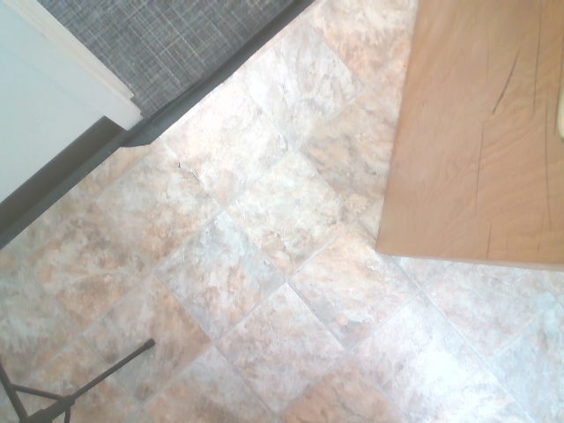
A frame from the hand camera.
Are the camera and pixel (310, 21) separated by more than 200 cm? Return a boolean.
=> False
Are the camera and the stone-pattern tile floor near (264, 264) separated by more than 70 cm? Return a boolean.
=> True
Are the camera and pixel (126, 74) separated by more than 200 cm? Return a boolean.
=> False
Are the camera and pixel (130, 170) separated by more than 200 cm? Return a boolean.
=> False
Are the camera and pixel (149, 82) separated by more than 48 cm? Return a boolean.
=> True
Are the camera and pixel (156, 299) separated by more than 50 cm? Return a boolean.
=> True
